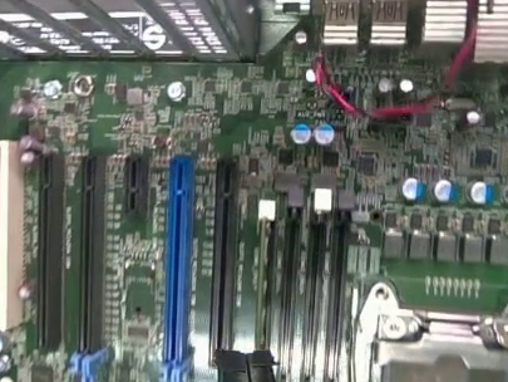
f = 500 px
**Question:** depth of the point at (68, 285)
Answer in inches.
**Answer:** 8.9 in.

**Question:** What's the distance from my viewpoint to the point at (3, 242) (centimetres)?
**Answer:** 21.4 cm.

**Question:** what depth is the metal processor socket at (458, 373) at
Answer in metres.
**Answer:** 0.208 m.

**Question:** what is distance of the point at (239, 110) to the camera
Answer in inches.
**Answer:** 8.6 in.

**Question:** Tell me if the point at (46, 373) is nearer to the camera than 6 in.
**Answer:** No.

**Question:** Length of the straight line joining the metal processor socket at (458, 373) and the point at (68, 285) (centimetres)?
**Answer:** 17.7 cm.

